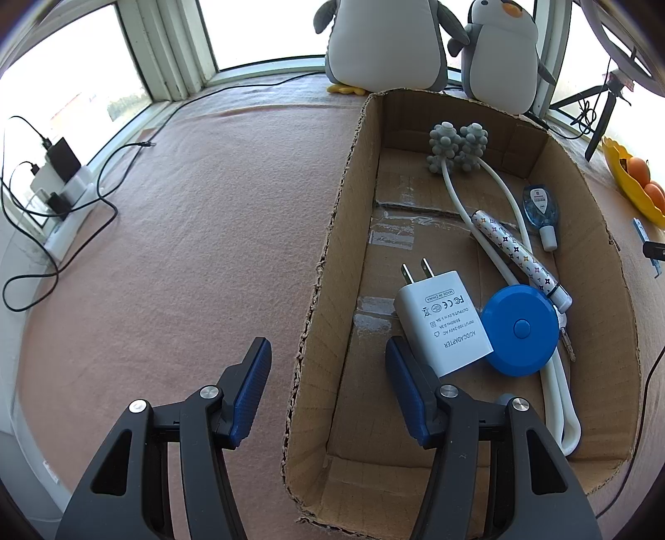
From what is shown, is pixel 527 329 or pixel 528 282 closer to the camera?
pixel 527 329

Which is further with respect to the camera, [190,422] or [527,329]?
[527,329]

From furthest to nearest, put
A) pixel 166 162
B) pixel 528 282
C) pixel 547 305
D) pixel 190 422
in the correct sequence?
pixel 166 162
pixel 528 282
pixel 547 305
pixel 190 422

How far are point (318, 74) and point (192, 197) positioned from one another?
350mm

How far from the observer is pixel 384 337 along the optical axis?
0.132 metres

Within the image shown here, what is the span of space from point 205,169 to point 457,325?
26.5cm

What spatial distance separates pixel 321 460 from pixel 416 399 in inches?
2.24

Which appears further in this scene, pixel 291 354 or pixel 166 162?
pixel 166 162

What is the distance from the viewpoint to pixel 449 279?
118mm

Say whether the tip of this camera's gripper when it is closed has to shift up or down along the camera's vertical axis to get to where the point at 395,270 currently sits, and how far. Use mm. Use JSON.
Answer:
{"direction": "up", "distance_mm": 39}

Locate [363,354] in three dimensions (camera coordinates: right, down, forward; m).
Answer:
(0.018, 0.040, 0.129)

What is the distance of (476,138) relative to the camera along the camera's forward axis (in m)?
0.147

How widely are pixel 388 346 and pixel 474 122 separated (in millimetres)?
199

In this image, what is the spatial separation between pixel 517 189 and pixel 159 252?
0.323m

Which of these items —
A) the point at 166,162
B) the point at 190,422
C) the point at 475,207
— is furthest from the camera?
the point at 166,162

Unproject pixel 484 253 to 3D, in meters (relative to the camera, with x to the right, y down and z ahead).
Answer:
(0.108, -0.016, 0.152)

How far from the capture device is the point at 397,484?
0.288 ft

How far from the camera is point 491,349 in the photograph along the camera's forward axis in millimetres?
99

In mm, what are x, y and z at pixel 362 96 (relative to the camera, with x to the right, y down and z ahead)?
(48, -251, 291)

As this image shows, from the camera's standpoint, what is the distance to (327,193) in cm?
19.4

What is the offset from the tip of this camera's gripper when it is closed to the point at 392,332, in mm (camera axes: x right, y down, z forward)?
(35, -5, 3)

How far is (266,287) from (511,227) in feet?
0.611

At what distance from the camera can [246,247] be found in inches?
6.89

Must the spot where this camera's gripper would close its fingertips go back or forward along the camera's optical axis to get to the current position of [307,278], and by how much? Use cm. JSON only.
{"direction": "forward", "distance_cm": 2.9}

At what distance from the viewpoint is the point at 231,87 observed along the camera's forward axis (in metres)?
0.376

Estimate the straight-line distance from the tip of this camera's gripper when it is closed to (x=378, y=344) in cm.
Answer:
2.7

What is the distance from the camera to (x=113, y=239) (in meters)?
0.201
